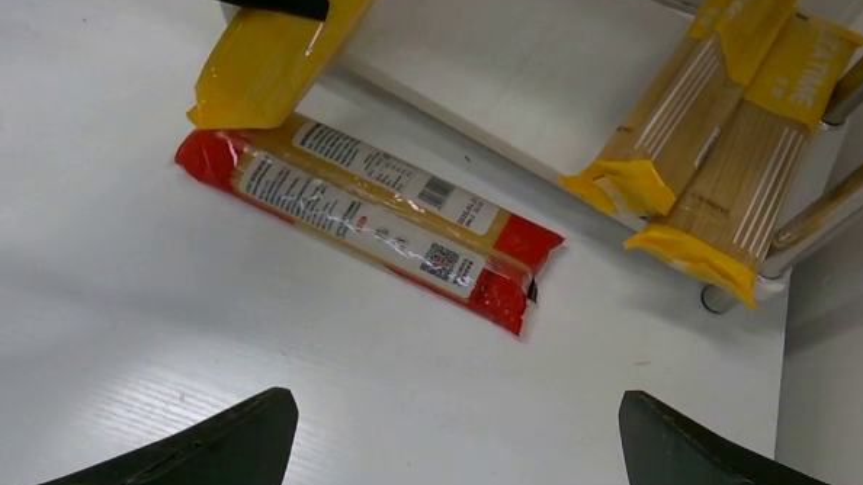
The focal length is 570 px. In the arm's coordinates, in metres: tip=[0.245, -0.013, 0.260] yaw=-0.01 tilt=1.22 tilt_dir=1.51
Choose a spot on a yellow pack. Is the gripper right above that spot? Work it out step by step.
Yellow pack: pixel (269, 55)
Where the gripper would land: (425, 483)
Error right in the image ≈ -0.112 m
Error up in the image ≈ 0.252 m
Image right, in the arm's axes = (cos(yaw), sin(yaw)) = (cos(-0.01), sin(-0.01)) = (1.000, -0.010)
Image up, in the arm's axes = (-sin(yaw), cos(yaw)) = (0.010, 1.000)
Move = error right * image right + error up * image up = -0.112 * (1.000, -0.010) + 0.252 * (0.010, 1.000) = (-0.109, 0.253) m
Goal = tip + move = (0.245, -0.013) + (-0.109, 0.253) = (0.136, 0.240) m
Length of the move = sqrt((-0.109)^2 + 0.253^2) = 0.275 m
Lined up (within 0.02 m)? 0.275 >= 0.02, so no
